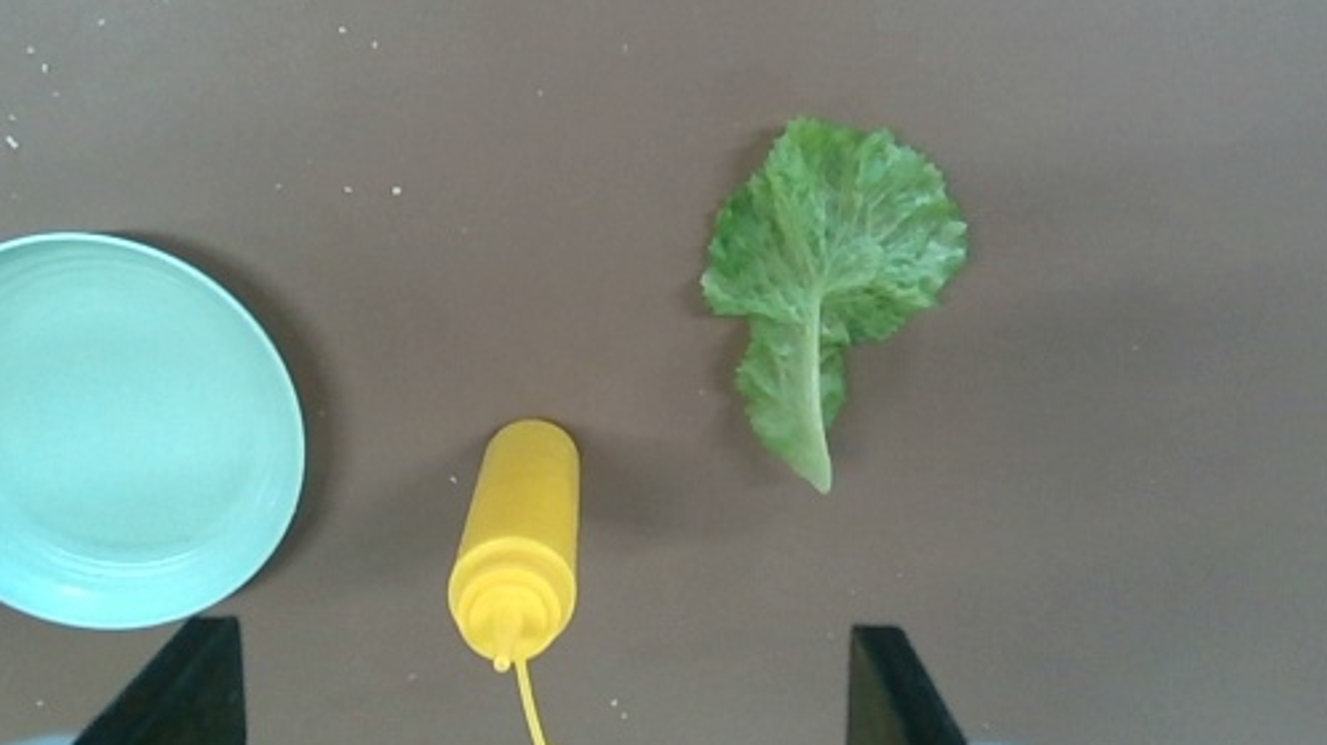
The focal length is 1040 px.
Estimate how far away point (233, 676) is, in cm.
14.7
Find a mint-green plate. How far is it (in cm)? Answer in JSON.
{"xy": [92, 415], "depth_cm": 50.2}
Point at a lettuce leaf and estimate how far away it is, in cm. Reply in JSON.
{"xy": [839, 241], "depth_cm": 48.1}
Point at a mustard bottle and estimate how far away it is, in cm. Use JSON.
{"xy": [513, 575], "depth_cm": 36.8}
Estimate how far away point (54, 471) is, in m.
0.507
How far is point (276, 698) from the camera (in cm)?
54.4
